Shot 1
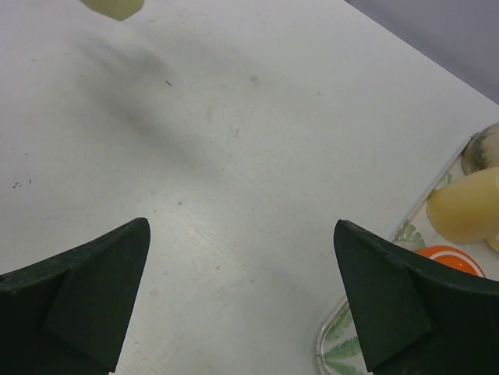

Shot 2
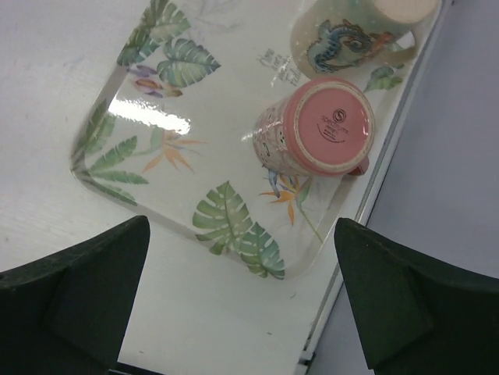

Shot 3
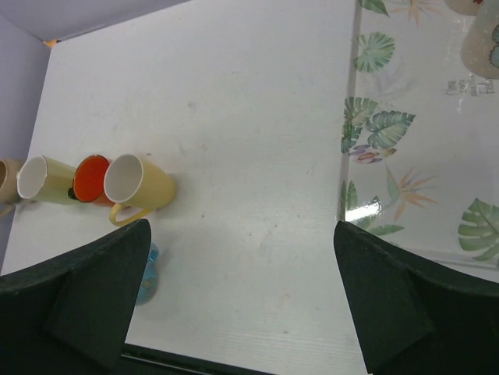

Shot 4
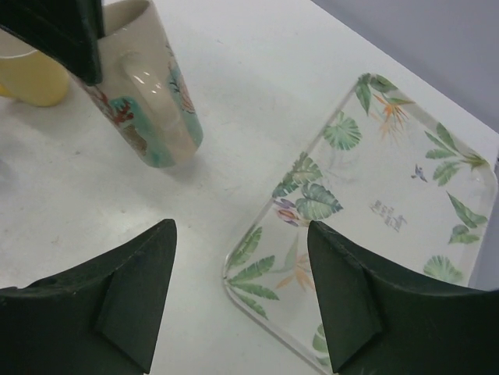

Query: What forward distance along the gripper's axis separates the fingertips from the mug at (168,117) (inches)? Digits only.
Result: 4.6
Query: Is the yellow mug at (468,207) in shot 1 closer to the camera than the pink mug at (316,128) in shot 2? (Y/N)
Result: N
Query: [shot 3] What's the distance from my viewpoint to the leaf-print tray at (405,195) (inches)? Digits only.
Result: 16.0
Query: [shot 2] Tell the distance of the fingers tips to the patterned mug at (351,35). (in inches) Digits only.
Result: 8.8
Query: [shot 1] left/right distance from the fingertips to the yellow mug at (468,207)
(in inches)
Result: right 10.4
